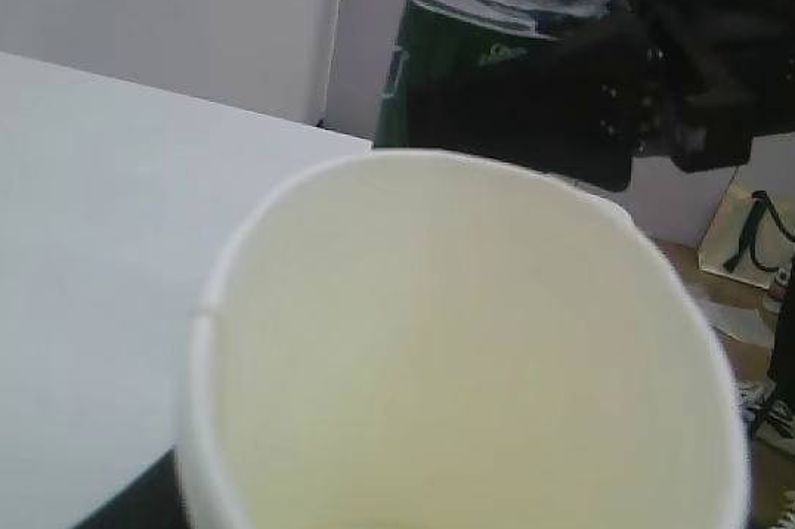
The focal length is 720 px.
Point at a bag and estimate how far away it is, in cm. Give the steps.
Position in the image: (751, 234)
Edge pixels: (738, 279), (763, 191)
Apparent size = √((763 - 738)² + (279 - 191)²) = 91 px
Real size ≈ 25.7 cm
Depth = focal length · real size / apparent size = 720 · 25.7 / 91 = 203.3 cm
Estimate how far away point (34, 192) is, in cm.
40.4
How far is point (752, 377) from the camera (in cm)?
168.9
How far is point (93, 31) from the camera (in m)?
0.832
